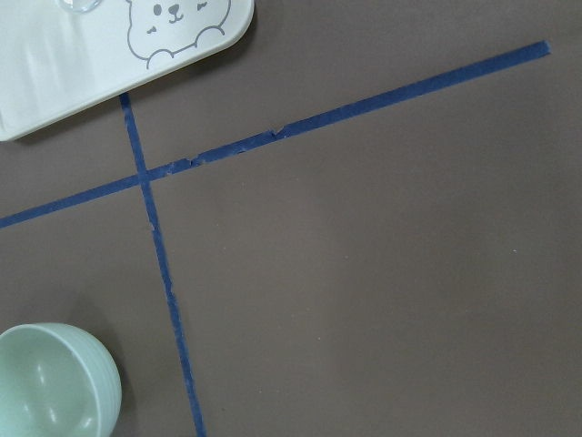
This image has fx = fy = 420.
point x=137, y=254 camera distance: 38.5 cm.
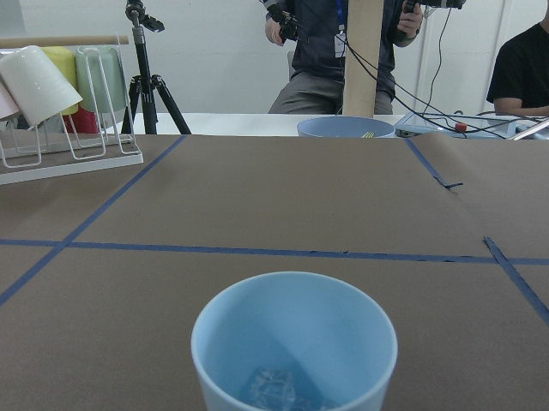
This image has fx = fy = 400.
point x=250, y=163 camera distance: 59.2 cm.
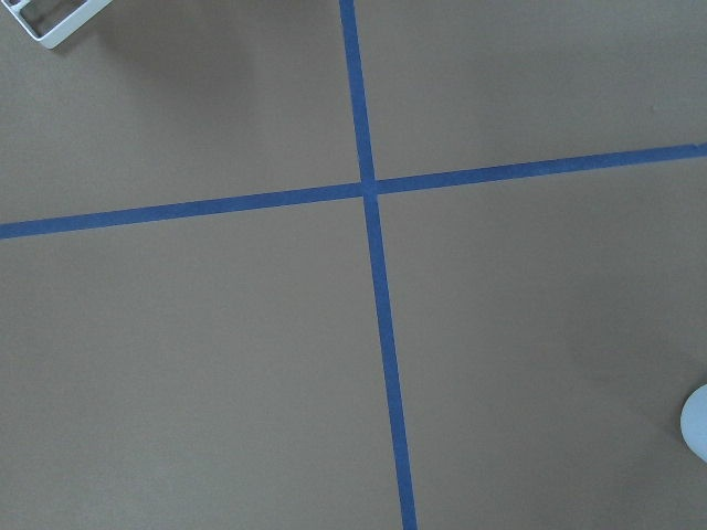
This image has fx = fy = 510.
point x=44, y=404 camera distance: 35.6 cm.
